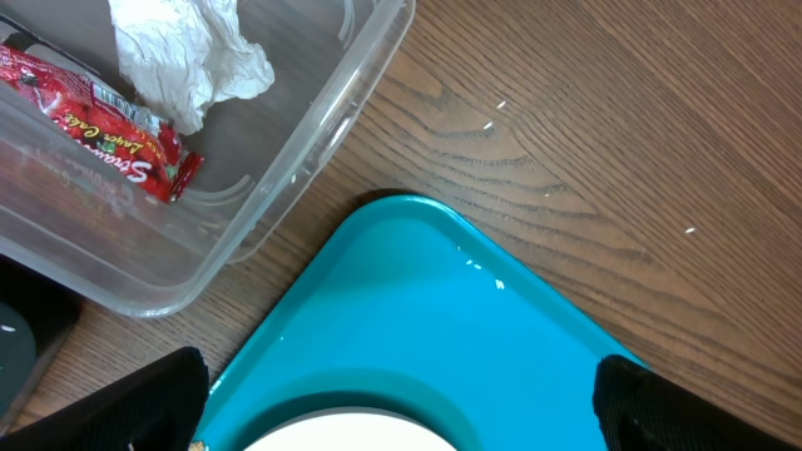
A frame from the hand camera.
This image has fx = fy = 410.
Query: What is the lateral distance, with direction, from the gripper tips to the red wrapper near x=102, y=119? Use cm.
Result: About 14.0 cm left.
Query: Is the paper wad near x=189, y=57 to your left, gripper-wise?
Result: Yes
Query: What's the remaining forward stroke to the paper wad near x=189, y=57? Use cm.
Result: Around 12.1 cm forward.
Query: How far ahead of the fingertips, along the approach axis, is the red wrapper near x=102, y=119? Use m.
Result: 0.121 m ahead.
